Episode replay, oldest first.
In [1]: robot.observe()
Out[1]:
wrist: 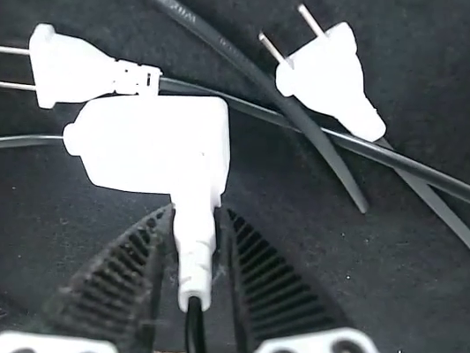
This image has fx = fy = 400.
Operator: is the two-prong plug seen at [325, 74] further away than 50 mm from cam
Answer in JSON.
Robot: {"result": true}
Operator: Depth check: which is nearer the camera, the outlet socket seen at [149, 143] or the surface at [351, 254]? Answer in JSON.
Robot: {"result": "outlet socket seen at [149, 143]"}
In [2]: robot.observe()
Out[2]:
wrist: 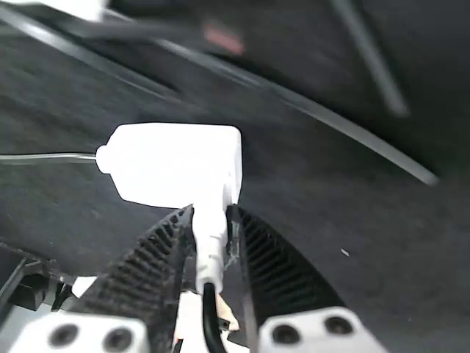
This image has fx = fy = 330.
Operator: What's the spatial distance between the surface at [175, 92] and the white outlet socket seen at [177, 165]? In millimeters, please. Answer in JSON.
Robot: {"result_mm": 27}
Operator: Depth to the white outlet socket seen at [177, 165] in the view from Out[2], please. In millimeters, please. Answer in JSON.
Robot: {"result_mm": 127}
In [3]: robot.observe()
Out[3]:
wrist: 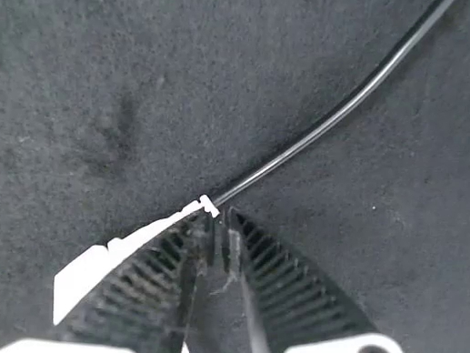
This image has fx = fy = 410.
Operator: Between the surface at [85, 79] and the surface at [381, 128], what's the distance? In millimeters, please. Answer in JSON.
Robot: {"result_mm": 100}
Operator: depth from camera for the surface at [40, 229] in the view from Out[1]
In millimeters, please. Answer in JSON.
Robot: {"result_mm": 188}
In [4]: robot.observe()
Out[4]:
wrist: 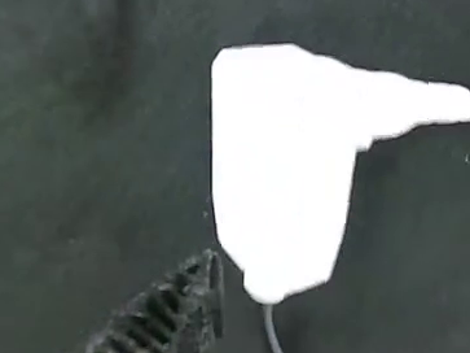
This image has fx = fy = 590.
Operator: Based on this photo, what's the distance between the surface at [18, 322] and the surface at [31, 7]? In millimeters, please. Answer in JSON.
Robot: {"result_mm": 82}
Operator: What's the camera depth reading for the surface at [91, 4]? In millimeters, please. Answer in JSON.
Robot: {"result_mm": 135}
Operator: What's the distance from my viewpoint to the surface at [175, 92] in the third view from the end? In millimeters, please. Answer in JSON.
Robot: {"result_mm": 121}
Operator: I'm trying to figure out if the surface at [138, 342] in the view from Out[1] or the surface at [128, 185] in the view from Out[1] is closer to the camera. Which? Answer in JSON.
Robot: {"result": "surface at [138, 342] in the view from Out[1]"}
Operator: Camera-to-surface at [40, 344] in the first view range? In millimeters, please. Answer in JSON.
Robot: {"result_mm": 77}
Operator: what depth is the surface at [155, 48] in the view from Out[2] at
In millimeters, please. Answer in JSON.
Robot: {"result_mm": 111}
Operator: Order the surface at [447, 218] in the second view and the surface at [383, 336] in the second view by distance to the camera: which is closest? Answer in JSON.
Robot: {"result": "surface at [447, 218] in the second view"}
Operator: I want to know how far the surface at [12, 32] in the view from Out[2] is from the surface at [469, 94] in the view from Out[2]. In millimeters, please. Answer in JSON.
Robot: {"result_mm": 153}
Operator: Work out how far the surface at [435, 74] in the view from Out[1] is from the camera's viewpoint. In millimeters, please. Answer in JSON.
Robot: {"result_mm": 126}
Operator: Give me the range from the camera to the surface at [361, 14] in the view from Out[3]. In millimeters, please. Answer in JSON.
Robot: {"result_mm": 127}
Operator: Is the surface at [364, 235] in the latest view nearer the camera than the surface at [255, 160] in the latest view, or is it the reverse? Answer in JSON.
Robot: {"result": "surface at [255, 160] in the latest view"}
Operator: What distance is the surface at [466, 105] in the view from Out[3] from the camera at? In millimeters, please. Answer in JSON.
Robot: {"result_mm": 140}
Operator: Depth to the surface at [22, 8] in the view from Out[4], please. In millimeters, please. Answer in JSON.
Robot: {"result_mm": 134}
